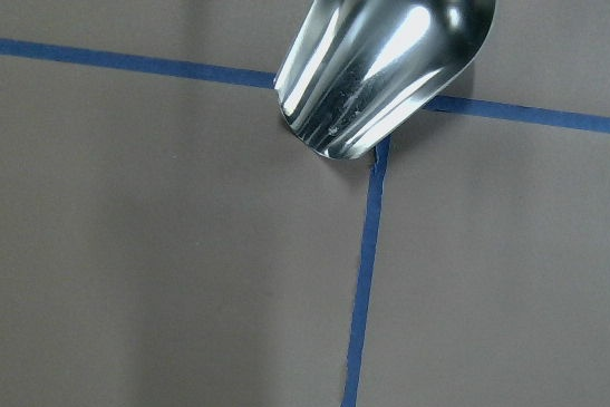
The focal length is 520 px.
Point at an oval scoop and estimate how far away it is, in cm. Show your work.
Pixel: (368, 60)
Endpoints: (276, 79), (453, 79)
Apparent size = 453 - 276 = 177 px
Actual size ≈ 10.8 cm
Depth = focal length × actual size / apparent size = 520 × 10.8 / 177 = 31.7 cm
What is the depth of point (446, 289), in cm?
34.4
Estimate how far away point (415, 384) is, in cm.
35.0
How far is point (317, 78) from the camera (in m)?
0.315
